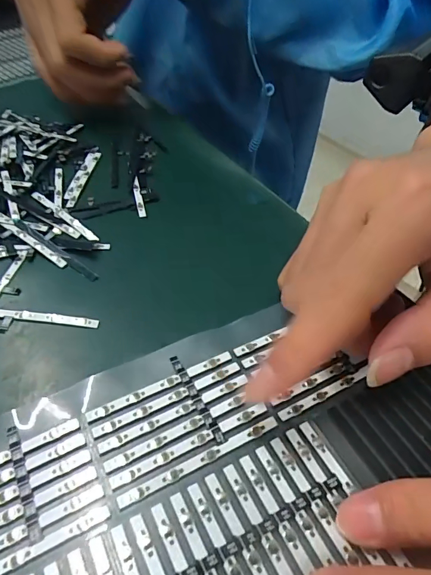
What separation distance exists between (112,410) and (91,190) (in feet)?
0.487

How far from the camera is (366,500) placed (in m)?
0.129

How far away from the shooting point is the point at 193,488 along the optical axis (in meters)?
0.135

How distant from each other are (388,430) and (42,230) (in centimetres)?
19.0

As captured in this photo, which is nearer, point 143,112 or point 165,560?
point 165,560

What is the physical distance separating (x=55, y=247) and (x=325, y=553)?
17.5 cm

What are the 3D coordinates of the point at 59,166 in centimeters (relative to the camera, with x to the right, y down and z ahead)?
(-9.9, -7.6, 25.9)

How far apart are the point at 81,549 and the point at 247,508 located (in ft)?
0.169

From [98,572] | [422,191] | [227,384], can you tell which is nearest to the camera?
[98,572]

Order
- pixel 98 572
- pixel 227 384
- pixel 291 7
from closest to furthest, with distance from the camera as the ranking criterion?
pixel 98 572, pixel 227 384, pixel 291 7

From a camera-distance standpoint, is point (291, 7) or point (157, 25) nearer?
point (291, 7)

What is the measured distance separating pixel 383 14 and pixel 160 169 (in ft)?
0.691

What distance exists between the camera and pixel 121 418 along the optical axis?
0.490ft

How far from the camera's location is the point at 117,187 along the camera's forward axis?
9.99 inches

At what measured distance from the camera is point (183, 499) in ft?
0.433

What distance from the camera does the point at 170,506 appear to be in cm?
13.0

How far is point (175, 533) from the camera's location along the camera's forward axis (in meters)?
0.125

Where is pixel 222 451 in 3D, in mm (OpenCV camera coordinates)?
(3, 57, 143)

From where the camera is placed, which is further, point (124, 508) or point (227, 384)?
point (227, 384)

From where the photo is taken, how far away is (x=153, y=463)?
5.45 inches

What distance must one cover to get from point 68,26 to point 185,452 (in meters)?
0.263

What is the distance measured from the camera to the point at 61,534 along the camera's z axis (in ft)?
0.404

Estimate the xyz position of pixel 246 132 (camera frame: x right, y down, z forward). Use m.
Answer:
(0.036, -0.181, 0.478)
